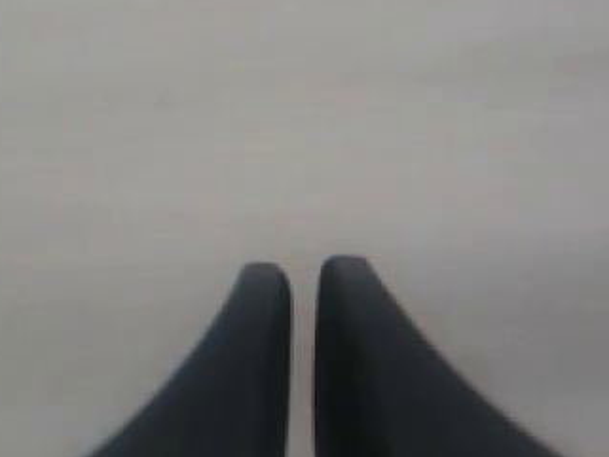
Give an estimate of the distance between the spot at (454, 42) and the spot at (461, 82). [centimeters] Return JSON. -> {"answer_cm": 4.4}
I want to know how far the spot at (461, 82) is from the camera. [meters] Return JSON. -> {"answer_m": 0.487}
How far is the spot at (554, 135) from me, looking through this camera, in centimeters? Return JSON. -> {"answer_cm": 44.5}
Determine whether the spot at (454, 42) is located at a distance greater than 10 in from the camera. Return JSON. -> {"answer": true}
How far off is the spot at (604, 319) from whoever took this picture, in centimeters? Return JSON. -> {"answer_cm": 35.6}
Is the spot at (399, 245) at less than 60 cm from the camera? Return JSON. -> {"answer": true}
